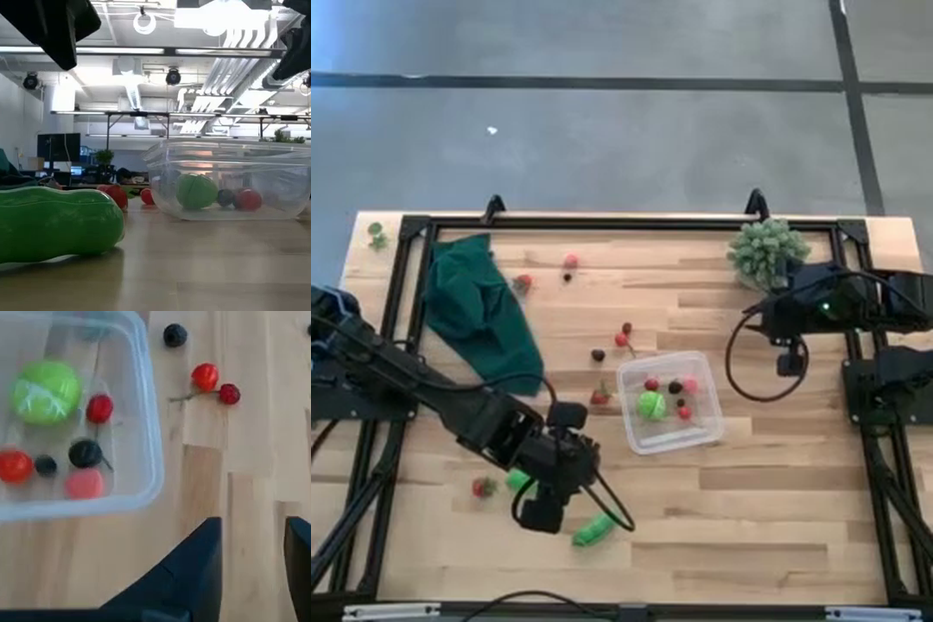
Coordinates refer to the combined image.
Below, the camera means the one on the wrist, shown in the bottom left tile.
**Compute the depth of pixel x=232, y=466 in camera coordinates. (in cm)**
It's roughly 34.1 cm from the lens.

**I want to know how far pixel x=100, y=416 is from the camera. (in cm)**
Close to 31.9 cm.

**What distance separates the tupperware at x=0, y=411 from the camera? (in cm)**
Around 32.2 cm.

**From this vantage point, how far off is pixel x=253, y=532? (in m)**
Pixel x=253, y=532 sits about 0.320 m away.

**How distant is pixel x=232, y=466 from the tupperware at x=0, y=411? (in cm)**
About 20.1 cm.

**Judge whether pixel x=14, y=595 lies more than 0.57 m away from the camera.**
no

